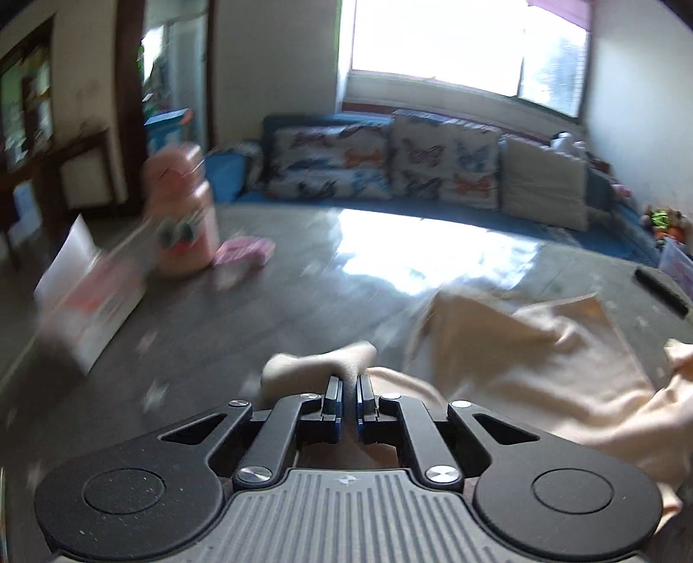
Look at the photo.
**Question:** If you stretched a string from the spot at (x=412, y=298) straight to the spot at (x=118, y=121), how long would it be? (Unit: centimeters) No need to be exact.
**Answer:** 249 cm

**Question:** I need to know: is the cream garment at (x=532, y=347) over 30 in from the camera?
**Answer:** no

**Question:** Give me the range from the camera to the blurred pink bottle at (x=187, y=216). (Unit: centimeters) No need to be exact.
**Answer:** 32 cm

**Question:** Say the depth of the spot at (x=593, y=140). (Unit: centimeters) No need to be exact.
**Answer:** 186 cm

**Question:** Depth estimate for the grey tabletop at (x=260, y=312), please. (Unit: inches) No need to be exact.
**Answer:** 13 in

